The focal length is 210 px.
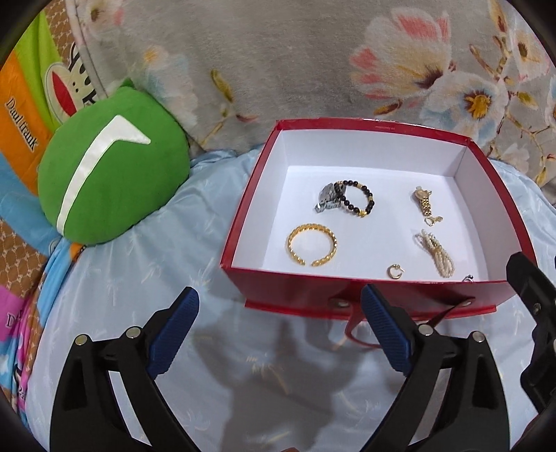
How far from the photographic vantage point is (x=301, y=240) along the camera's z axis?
0.265 meters

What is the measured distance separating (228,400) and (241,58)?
17.47 inches

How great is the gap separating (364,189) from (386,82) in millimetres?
188

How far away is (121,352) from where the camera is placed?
0.170ft

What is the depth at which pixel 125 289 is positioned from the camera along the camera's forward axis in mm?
246

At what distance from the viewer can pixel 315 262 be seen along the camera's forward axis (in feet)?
0.784

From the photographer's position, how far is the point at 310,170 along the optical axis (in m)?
0.346

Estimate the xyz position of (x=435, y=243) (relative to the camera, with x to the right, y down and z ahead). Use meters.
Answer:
(0.196, 0.023, 0.214)

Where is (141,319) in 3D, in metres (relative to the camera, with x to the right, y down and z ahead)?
(-0.174, 0.120, 0.213)

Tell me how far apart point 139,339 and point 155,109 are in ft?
1.401

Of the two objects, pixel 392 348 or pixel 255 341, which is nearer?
pixel 392 348

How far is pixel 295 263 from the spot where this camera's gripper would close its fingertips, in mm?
118

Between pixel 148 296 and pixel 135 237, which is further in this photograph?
pixel 135 237

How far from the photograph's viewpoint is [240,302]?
22.6 centimetres

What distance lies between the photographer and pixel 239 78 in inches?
11.43

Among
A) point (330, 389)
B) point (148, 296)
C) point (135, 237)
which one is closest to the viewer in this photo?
point (330, 389)

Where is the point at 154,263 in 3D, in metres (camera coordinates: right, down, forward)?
(-0.180, 0.055, 0.271)

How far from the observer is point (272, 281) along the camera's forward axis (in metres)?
0.154

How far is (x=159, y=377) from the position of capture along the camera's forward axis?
16.3cm

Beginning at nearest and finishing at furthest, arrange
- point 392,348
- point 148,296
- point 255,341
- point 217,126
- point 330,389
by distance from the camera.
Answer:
point 392,348 → point 330,389 → point 255,341 → point 148,296 → point 217,126

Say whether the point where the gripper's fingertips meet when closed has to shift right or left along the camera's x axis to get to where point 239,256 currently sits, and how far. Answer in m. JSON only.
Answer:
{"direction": "left", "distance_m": 0.034}

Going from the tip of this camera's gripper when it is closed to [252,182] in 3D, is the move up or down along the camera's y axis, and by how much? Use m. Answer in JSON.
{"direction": "up", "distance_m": 0.080}

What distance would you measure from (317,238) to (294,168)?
14.9 cm

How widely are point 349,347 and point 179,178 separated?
0.401 m

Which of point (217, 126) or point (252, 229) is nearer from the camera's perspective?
point (252, 229)

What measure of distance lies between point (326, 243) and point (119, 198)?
0.356 meters

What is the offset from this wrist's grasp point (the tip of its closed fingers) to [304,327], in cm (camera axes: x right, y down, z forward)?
(2.7, 6.8, 6.8)
